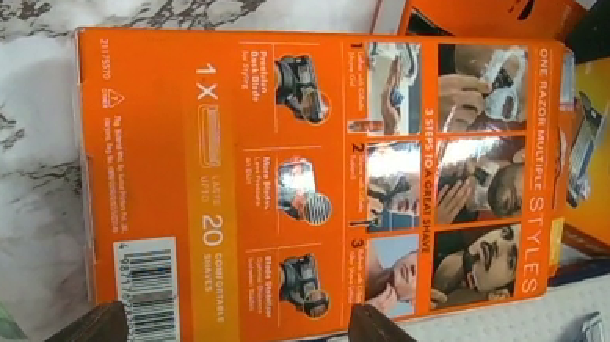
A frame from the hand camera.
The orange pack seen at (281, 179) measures 9.7 cm across.
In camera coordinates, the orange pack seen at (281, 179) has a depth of 19.1 cm.
